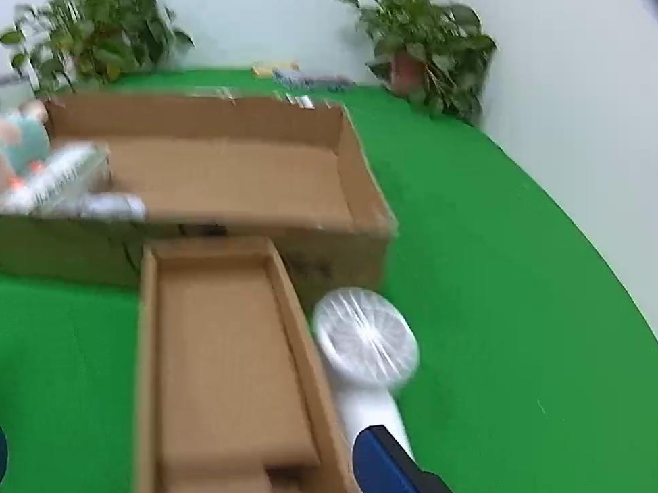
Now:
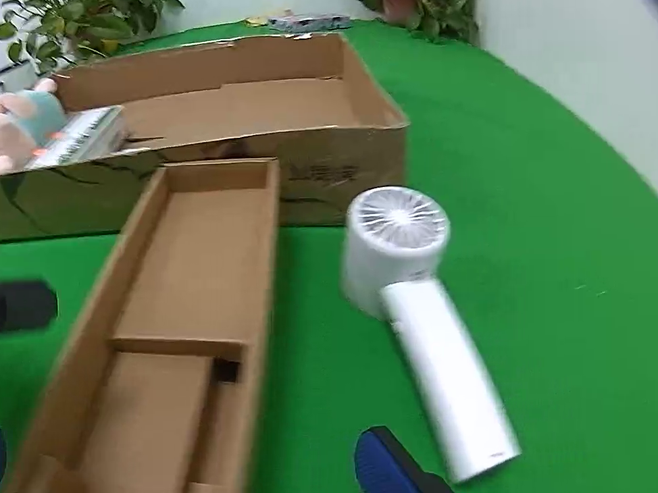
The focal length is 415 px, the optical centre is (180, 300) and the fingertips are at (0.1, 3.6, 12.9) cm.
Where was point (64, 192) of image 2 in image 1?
[33, 238]
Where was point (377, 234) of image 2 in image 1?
[337, 348]
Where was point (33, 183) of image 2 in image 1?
[3, 225]
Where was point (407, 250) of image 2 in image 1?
[365, 368]
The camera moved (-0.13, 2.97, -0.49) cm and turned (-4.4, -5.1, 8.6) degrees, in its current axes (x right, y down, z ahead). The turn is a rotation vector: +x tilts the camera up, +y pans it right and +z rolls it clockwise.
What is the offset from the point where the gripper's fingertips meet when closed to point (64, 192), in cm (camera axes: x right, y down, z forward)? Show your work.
Same point in image 1: (33, 238)
Lens distortion: too large to triangulate
Depth by eye ≈ 29.9 cm
Right of the camera ≈ -8.8 cm
Down from the camera ≈ -8.2 cm
Offset = (right, down, depth) - fingertips = (-8.8, -8.2, 29.9) - (0.1, 3.6, 12.9) = (-8.9, -11.8, 17.0) cm
Would the fingertips close on that exact spot? no
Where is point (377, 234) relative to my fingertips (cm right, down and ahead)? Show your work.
Same point in image 1: (337, 348)
Lens distortion: too large to triangulate
Depth by eye ≈ 18.4 cm
Right of the camera ≈ 9.6 cm
Down from the camera ≈ -3.2 cm
Offset = (right, down, depth) - fingertips = (9.6, -3.2, 18.4) - (0.1, 3.6, 12.9) = (9.5, -6.8, 5.5) cm
Would the fingertips close on that exact spot? no
